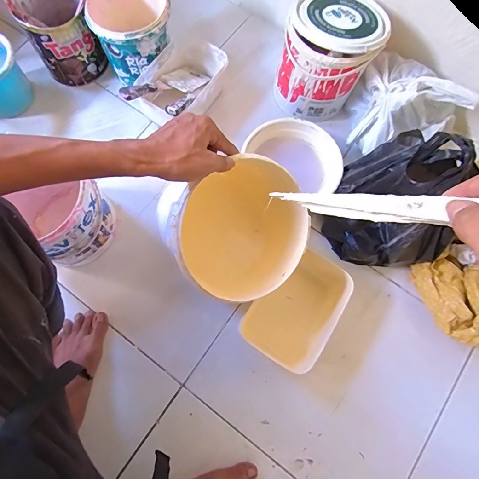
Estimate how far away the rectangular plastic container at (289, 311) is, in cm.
59.6
